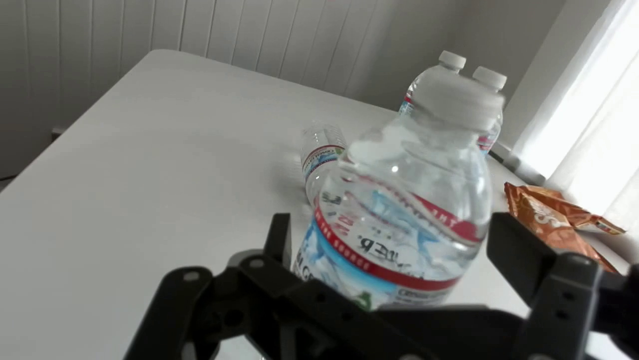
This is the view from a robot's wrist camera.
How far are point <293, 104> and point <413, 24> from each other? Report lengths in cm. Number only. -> 65.7
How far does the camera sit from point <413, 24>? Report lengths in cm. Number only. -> 117.1
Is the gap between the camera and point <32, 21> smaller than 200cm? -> yes
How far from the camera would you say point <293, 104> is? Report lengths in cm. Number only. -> 73.6
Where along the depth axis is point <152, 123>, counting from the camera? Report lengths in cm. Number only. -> 46.9
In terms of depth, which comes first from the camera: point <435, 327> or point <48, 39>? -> point <435, 327>
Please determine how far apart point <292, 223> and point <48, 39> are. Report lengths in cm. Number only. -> 105.4
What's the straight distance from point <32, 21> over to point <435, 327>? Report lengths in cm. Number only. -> 128.3
